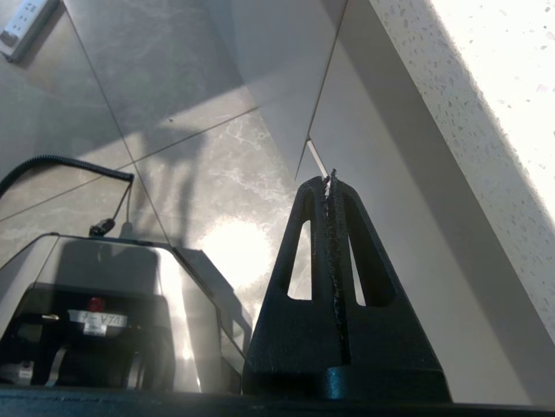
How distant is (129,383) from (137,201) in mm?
450

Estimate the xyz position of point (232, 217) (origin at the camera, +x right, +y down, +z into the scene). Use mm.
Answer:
(-121, 23, 983)

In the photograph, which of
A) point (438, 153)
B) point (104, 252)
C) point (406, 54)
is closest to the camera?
point (406, 54)

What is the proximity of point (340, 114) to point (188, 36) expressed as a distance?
838 mm

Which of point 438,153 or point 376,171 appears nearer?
point 438,153

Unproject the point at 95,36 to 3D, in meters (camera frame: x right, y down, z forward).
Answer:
(-0.509, -0.479, 1.046)

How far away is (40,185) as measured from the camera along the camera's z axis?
0.984 m

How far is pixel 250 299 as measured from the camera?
95.7 centimetres

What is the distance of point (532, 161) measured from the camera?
0.459 ft

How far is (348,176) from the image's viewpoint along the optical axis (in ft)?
1.503

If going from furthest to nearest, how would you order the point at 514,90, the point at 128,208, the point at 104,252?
1. the point at 128,208
2. the point at 104,252
3. the point at 514,90

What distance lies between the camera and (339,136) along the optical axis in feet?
1.361

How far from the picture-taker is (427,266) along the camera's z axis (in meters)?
0.341

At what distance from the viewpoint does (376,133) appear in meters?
0.314

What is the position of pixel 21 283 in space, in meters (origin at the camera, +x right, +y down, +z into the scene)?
(-0.484, 0.141, 0.710)

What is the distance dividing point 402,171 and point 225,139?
766mm

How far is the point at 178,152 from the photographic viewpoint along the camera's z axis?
100.4 centimetres

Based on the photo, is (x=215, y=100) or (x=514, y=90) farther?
(x=215, y=100)

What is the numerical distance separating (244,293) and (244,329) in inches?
3.51

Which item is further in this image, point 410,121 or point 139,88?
point 139,88

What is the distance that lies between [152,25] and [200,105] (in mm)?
274

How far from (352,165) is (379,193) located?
0.056 meters

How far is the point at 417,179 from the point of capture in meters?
0.282
